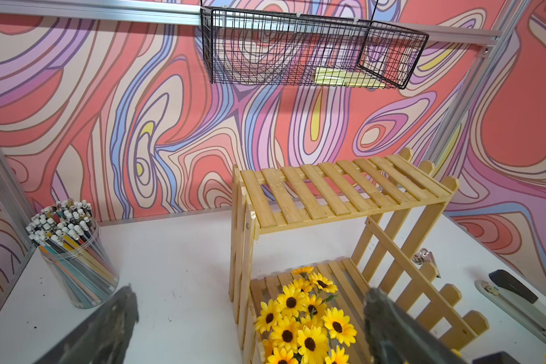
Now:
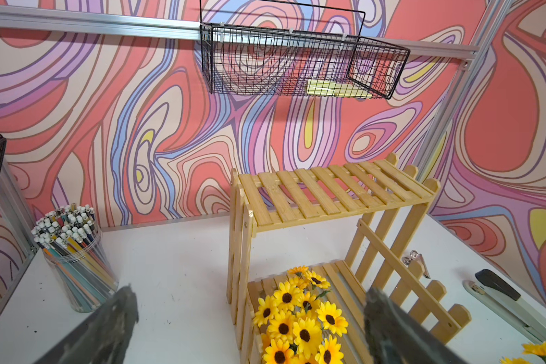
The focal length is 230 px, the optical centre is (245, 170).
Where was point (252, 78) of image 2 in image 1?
[256, 66]
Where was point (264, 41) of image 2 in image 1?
[269, 26]
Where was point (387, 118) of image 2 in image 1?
[399, 109]
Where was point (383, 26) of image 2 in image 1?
[398, 9]
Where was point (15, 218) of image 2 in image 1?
[15, 212]
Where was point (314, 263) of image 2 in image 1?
[319, 261]
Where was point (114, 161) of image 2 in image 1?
[113, 153]
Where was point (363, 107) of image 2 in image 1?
[373, 97]
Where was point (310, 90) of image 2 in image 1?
[318, 80]
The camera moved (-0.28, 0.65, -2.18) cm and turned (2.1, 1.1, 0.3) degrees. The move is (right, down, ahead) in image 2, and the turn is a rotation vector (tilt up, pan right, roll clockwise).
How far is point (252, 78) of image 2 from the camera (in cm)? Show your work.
Same point in image 1: (256, 66)
Lens distortion: small, but non-square pixels can throw off triangulation
Estimated depth: about 55.8 cm
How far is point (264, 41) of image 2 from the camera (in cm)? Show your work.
Same point in image 1: (269, 26)
Lens distortion: small, but non-square pixels can throw off triangulation
Estimated depth: about 49.5 cm
